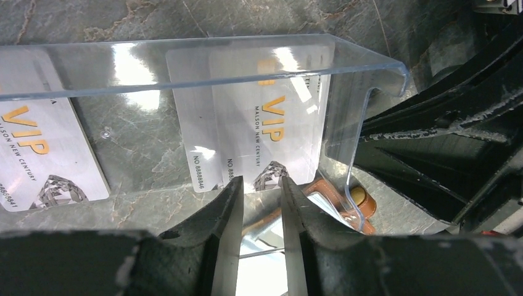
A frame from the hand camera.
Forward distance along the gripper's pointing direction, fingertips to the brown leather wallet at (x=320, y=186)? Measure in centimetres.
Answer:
2.4cm
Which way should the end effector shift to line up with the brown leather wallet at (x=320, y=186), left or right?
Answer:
right
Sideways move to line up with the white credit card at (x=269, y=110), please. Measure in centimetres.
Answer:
right by 0.4cm
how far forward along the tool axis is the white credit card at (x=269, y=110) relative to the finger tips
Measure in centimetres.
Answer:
2.5cm
